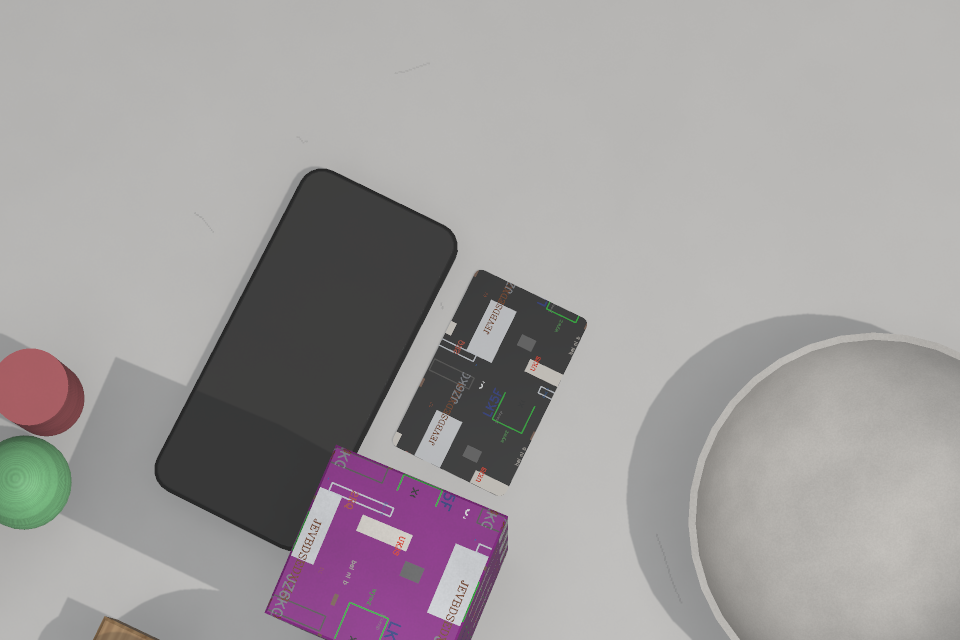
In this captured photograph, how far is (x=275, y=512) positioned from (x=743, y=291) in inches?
8.82

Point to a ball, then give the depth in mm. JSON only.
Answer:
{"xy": [32, 482], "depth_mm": 1082}

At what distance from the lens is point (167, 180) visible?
1141 mm

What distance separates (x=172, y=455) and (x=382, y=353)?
10.0cm

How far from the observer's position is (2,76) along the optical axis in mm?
1149

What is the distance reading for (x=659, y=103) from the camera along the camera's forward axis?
1144 mm

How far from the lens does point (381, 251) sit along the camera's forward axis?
3.696ft

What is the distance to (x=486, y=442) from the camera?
1121mm

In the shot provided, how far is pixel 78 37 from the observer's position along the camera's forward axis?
1151 mm

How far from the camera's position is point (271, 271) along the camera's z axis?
3.693ft

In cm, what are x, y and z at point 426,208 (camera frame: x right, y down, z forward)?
(-2.3, -4.9, 113.8)

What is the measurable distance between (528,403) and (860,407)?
142 millimetres

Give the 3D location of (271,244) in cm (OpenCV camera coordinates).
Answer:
(-9.0, -3.3, 112.8)

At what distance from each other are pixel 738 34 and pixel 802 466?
193 mm

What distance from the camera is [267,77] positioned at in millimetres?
1147

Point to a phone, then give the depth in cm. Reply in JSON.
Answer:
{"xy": [305, 354], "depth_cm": 112.0}
